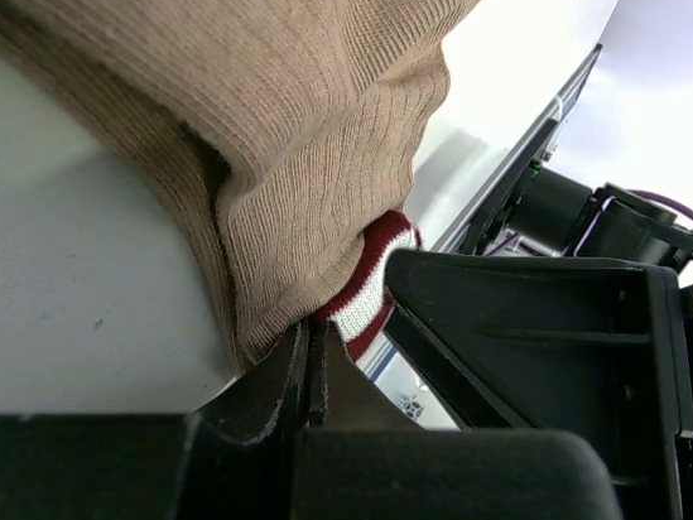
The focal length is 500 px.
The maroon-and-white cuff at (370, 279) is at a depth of 16 centimeters.
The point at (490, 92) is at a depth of 24 centimeters.
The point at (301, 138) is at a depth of 10 centimeters.
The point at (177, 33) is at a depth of 6 centimeters.
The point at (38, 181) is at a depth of 6 centimeters.
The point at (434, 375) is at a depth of 18 centimeters.
